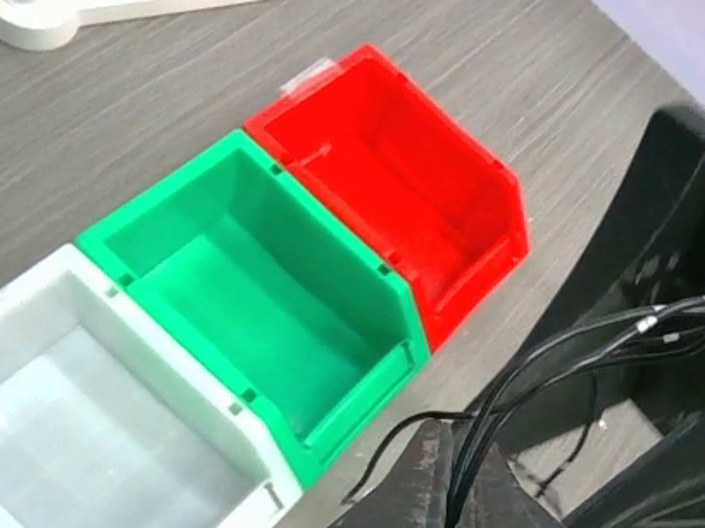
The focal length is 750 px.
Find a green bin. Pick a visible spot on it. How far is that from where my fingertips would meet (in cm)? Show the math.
Where the fingertips would meet: at (449, 435), depth ≈ 14.9 cm
Green bin: at (226, 251), depth ≈ 49.7 cm
Forward = object depth - fingertip depth = 49.7 - 14.9 = 34.8 cm
Right of the fingertips ≈ -15.4 cm
Down from the fingertips ≈ -8.1 cm
Straight-line distance = √(forward² + right² + down²) = √(34.8² + (-15.4)² + (-8.1)²) = 38.9 cm
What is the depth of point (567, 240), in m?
0.61
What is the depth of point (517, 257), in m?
0.54
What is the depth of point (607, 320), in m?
0.20
